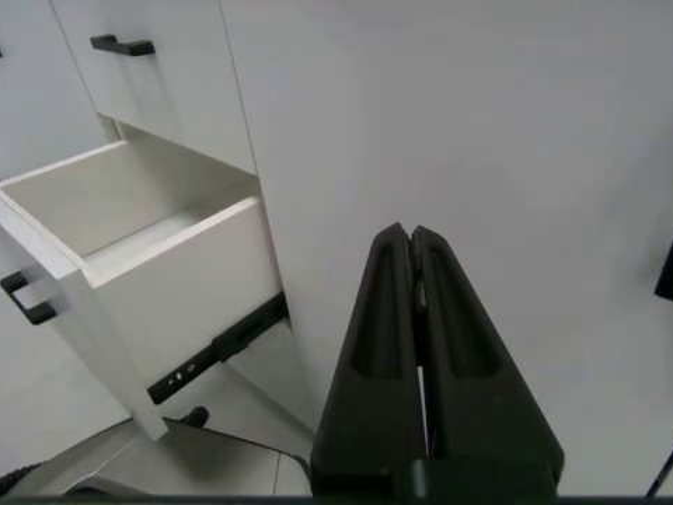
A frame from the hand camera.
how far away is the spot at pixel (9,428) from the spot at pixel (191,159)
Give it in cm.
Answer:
Best guess: 63.9 centimeters.
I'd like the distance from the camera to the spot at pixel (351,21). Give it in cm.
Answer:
Depth: 28.7 centimeters.
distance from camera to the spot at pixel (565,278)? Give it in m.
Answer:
Somewhere near 0.268 meters.
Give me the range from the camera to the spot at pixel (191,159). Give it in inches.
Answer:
Estimated at 30.0 inches.
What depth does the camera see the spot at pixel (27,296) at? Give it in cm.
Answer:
The spot at pixel (27,296) sits about 55.8 centimeters away.
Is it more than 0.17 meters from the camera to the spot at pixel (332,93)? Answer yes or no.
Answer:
yes
